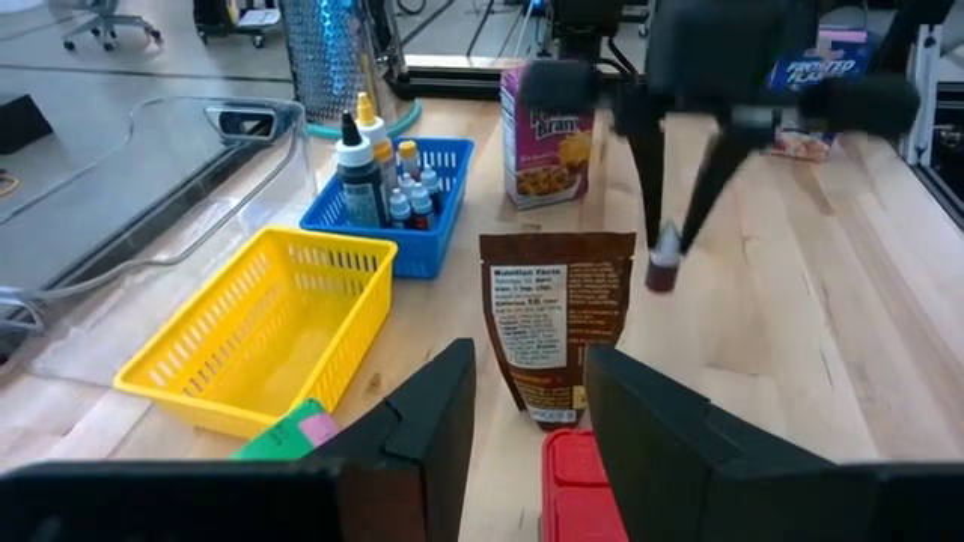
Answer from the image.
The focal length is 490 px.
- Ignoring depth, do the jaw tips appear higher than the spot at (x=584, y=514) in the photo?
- Yes.
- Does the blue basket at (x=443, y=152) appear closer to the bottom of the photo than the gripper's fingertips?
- No.
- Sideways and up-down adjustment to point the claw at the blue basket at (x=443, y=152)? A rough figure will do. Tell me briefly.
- Go 2 inches to the left and 0 inches up.
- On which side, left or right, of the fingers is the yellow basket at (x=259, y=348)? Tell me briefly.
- Left for the yellow basket at (x=259, y=348).
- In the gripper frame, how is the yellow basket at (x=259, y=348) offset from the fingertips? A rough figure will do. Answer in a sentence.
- Move 7 inches to the left, 4 inches down and 8 inches forward.
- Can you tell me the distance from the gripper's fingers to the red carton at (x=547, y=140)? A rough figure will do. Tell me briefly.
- It measures 14 inches.
